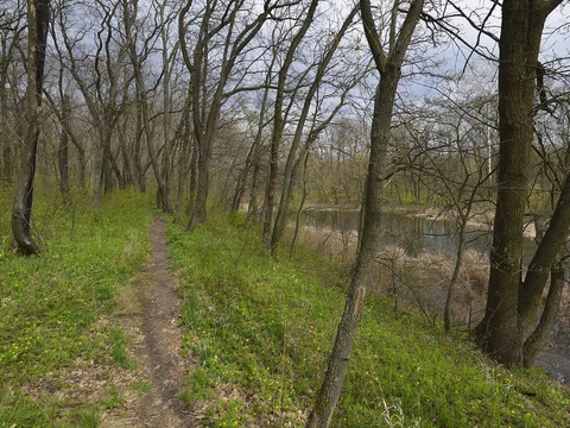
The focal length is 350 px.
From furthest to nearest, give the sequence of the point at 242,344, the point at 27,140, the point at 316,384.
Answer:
the point at 27,140 → the point at 242,344 → the point at 316,384

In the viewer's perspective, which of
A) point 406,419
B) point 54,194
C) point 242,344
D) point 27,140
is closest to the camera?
point 406,419

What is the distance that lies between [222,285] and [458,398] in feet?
14.5

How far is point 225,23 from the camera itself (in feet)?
35.3

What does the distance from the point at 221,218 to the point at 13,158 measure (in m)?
13.8

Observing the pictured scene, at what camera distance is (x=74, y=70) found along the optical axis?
15.3 metres

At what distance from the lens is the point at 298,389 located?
4.15 metres

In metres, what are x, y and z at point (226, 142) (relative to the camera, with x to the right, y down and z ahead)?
(-3.58, -4.42, 21.65)

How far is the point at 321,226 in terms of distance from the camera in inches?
839

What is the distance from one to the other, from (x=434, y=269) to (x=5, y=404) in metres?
11.4

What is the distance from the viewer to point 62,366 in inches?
159

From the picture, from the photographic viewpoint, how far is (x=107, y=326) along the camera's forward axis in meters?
4.91

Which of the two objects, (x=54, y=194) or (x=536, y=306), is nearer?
(x=536, y=306)

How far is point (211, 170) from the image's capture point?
24.8m

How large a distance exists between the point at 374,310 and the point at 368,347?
8.43ft

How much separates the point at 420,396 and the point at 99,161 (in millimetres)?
12289

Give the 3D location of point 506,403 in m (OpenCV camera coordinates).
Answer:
(2.44, 2.09, 3.63)

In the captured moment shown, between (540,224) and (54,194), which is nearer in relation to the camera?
(540,224)

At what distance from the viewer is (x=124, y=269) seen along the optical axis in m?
6.79

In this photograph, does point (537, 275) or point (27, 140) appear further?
point (27, 140)

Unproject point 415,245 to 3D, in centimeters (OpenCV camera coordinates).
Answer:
(357, 86, 924)

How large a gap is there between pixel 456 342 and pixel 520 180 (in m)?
2.92

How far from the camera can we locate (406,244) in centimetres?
1413
